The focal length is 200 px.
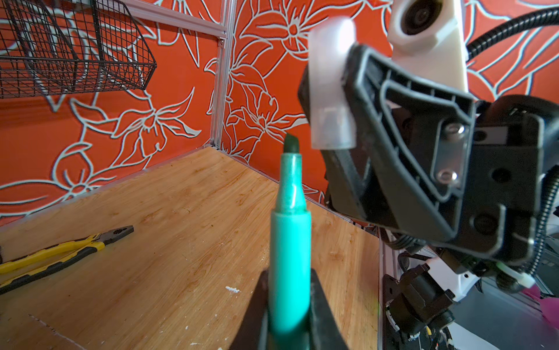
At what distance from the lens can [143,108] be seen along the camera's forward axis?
546 mm

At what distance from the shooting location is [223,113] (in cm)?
81.7

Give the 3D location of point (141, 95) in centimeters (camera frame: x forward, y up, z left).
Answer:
(52.9, 18.4, 38.6)

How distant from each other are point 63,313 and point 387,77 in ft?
1.645

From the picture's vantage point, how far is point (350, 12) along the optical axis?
53.1 centimetres

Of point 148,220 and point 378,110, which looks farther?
point 148,220

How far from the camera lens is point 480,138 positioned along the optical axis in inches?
4.05

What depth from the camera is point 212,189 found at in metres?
0.609

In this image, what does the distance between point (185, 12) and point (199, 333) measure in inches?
27.70

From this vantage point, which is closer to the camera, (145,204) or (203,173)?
(145,204)

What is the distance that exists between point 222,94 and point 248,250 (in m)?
0.571

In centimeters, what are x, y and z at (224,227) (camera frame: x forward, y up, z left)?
(50.6, -14.4, 15.5)

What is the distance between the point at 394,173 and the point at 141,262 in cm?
48.3

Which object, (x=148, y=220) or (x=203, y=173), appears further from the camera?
(x=203, y=173)

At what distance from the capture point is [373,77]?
0.198ft

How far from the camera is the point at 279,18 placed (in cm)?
60.6

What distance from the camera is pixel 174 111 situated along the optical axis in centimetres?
64.1
